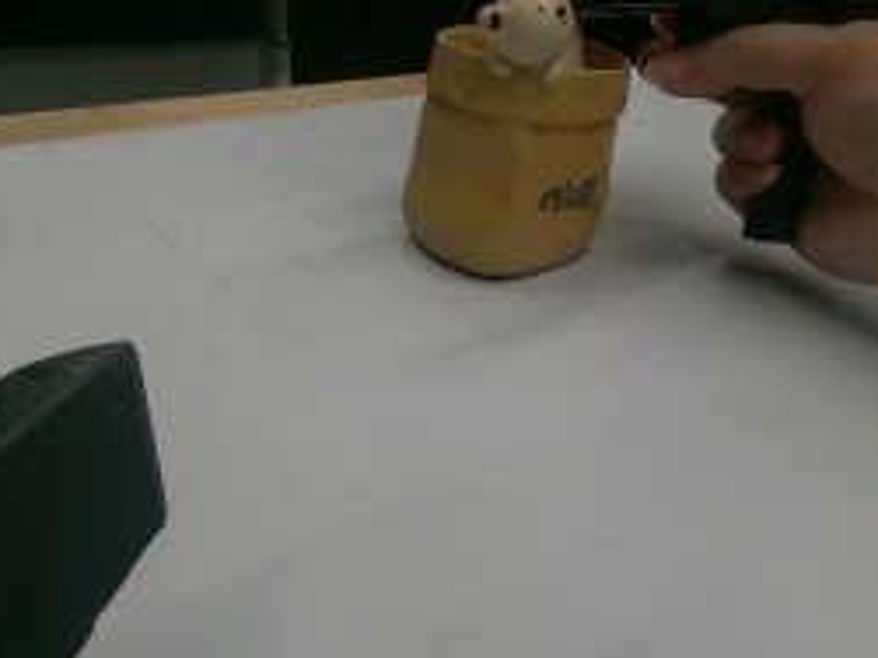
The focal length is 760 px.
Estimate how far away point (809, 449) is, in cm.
23.7
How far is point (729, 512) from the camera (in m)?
0.207
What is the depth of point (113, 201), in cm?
30.3
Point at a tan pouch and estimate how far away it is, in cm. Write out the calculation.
Location: (515, 145)
Endpoints: (488, 273), (530, 71)
Size in the image = sqrt((530 - 488)**2 + (273 - 71)**2) = 206 px
Actual size ~ 7.1 cm
Distance = focal length * actual size / size in the image = 760 * 7.1 / 206 = 26.2 cm
